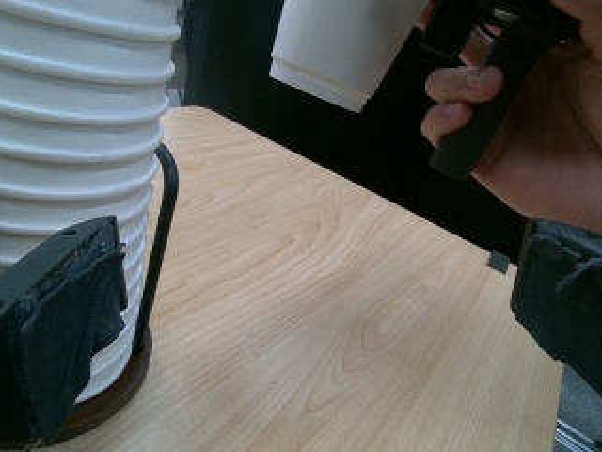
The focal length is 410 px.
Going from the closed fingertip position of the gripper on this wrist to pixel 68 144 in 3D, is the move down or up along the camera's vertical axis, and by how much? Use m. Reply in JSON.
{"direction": "up", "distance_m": 0.028}

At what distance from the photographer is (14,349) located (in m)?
0.058

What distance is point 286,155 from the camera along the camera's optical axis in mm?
609

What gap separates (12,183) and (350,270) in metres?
0.300

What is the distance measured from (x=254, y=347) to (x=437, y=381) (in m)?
0.131

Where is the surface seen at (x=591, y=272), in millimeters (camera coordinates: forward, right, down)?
(75, 52, 8)

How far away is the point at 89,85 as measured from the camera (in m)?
0.122

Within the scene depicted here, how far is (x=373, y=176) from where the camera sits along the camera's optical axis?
117.5 centimetres

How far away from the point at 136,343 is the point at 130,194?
10.5cm

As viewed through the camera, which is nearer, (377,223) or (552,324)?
(552,324)

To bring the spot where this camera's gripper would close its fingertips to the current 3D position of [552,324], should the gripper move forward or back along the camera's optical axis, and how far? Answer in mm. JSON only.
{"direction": "back", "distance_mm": 29}

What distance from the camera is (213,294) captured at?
303 millimetres

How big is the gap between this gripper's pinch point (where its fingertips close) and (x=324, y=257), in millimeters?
281

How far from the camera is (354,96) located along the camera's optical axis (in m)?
0.216

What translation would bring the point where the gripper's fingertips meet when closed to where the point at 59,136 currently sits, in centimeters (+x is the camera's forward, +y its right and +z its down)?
(1.2, -7.9, -3.0)

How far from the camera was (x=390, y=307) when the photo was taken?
350mm

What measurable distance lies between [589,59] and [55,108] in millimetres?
222

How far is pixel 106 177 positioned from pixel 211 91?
61.60 inches

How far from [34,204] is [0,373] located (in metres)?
0.091

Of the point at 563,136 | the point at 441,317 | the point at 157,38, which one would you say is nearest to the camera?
the point at 157,38

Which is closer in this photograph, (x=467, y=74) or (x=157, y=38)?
(x=157, y=38)

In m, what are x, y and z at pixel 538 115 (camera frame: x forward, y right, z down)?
(0.222, 0.125, -0.058)

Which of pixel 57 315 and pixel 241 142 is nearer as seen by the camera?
pixel 57 315

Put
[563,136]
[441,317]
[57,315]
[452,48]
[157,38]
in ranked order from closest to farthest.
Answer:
[57,315] < [157,38] < [452,48] < [563,136] < [441,317]

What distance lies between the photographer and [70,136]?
0.126 m

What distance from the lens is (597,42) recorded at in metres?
0.181

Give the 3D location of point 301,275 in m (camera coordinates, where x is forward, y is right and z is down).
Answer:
(0.355, 0.000, 0.043)
